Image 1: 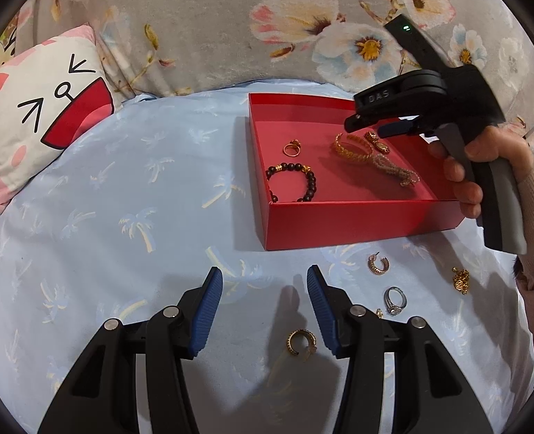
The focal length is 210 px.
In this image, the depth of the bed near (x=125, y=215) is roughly 0.171 m.
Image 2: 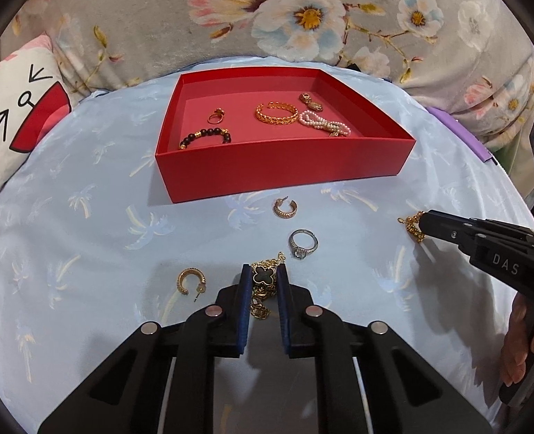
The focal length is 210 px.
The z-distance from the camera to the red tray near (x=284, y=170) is 0.165 m.
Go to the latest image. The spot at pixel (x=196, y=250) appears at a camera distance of 0.138 m.
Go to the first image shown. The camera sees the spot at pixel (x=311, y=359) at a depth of 0.105 m.
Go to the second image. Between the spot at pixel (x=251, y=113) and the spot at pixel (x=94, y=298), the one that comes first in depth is the spot at pixel (x=94, y=298).
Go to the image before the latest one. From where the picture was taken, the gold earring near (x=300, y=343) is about 0.112 m away.
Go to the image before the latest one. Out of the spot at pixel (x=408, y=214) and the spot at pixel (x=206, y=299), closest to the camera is the spot at pixel (x=206, y=299).
